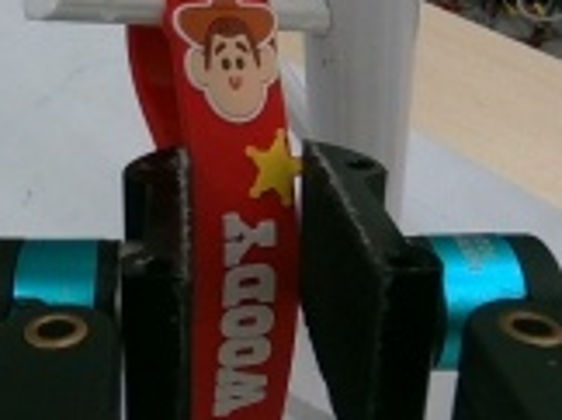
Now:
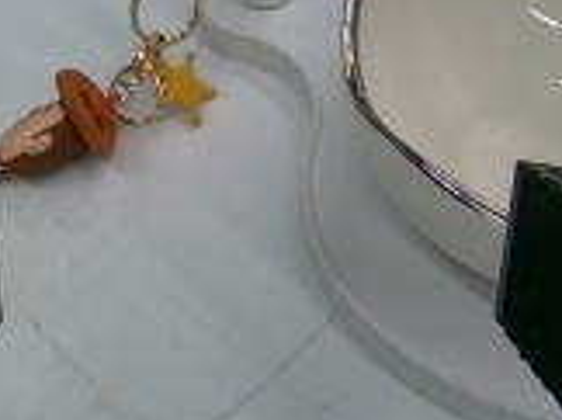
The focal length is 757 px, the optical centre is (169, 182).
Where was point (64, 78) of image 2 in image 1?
out of view
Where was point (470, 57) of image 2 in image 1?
out of view
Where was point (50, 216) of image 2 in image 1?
out of view
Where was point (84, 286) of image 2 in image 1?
out of view
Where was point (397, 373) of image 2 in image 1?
out of view
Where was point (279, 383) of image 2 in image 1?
out of view
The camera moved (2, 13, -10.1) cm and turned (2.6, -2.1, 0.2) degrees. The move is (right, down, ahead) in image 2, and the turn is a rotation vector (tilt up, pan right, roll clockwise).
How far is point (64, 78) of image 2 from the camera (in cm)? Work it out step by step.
Same point in image 1: out of view, so can't triangulate
Depth ≈ 27.4 cm
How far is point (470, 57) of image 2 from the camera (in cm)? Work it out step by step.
Same point in image 1: out of view, so can't triangulate
Depth ≈ 22.8 cm
